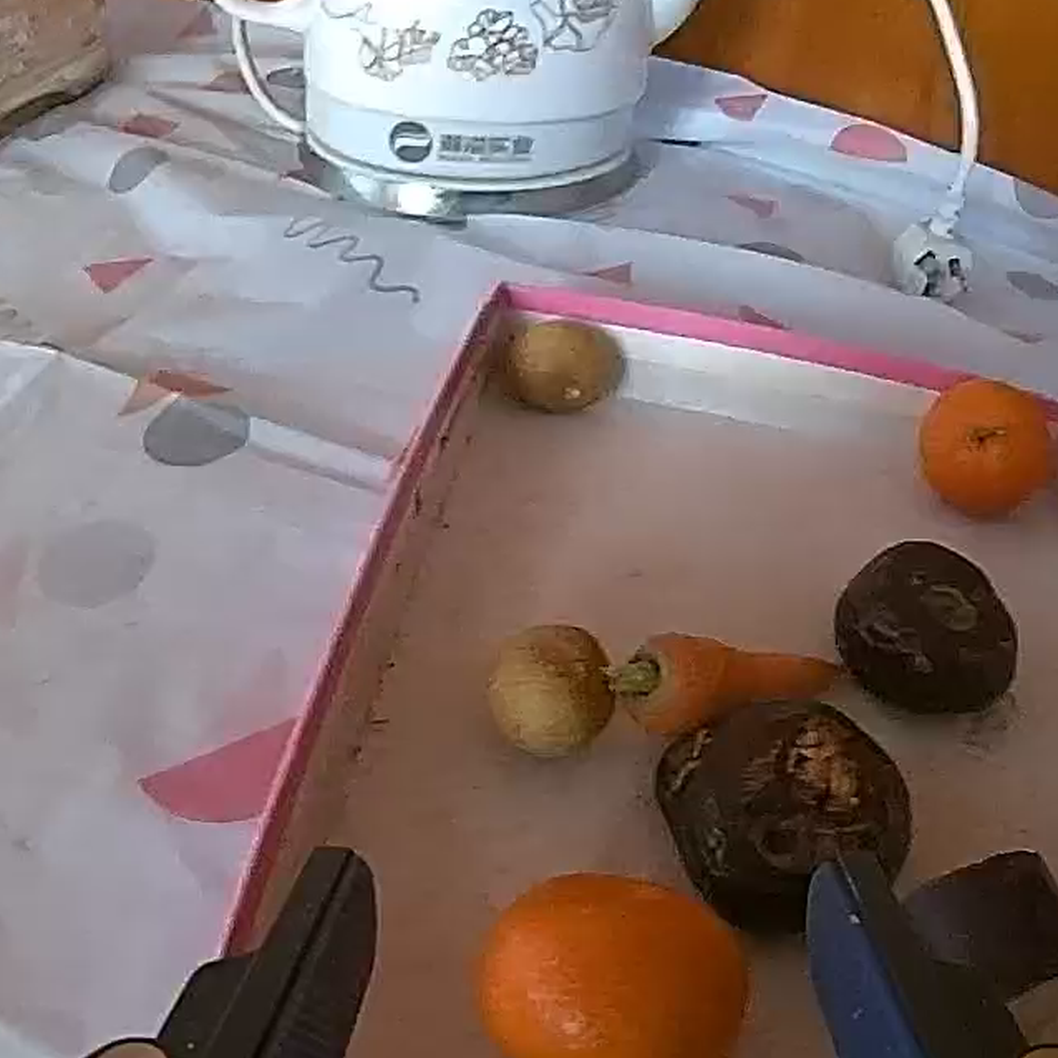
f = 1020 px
<question>Would the kiwi at pixel (544, 690) make it through a 0.05 metres-wide passage? True or false?</question>
<answer>True.</answer>
<question>Could you check which is nearer to the camera, the orange at pixel (609, 982) or the carrot at pixel (674, 684)? Reply in plain English.</question>
<answer>I'd say the orange.</answer>
<question>Report the depth value at the kiwi at pixel (544, 690). [m] Reply in plain English.</question>
<answer>Approximately 0.190 metres.</answer>
